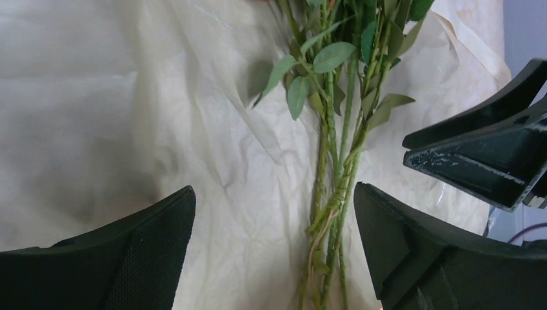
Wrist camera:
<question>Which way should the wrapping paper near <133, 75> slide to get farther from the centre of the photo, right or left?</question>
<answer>Left.</answer>
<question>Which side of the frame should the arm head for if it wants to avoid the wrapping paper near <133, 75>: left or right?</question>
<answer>Right.</answer>
